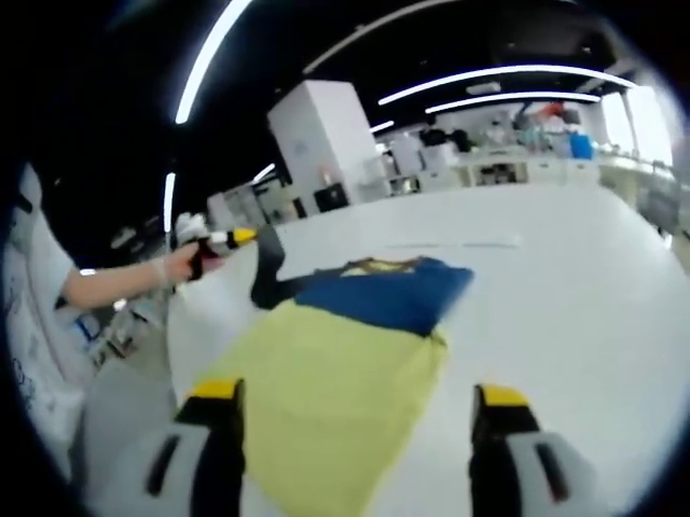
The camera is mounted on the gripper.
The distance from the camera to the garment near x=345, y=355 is 0.277m.
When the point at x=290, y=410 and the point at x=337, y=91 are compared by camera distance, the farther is the point at x=337, y=91.
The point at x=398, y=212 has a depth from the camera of 0.842m.
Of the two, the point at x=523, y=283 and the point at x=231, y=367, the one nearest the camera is the point at x=523, y=283.
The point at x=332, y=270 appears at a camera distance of 0.537m.
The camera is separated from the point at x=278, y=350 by 0.331m.
